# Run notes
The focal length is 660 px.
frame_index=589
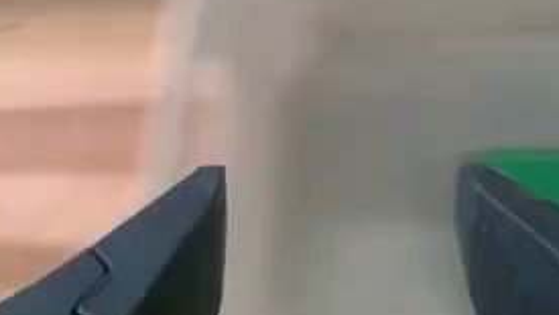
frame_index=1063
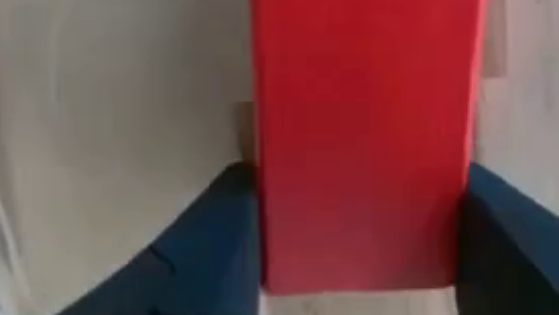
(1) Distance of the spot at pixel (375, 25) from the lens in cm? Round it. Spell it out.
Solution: Eight centimetres
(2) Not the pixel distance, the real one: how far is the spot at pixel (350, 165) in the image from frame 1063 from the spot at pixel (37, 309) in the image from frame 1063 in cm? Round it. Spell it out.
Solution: Seven centimetres
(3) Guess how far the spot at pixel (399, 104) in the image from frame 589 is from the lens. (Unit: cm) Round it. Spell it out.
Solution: Twenty-four centimetres
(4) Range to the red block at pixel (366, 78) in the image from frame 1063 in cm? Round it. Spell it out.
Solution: Eight centimetres
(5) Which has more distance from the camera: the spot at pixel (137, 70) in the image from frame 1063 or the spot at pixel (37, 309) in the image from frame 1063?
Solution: The spot at pixel (37, 309) in the image from frame 1063
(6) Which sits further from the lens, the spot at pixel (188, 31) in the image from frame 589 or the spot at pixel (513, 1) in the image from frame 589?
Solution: The spot at pixel (513, 1) in the image from frame 589
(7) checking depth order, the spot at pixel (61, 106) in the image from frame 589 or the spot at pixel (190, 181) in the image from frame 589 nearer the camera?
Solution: The spot at pixel (190, 181) in the image from frame 589
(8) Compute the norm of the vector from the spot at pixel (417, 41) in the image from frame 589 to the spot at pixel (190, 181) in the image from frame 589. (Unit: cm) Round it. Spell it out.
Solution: Sixteen centimetres
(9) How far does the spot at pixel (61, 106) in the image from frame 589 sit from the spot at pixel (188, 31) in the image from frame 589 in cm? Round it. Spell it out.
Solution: Thirteen centimetres
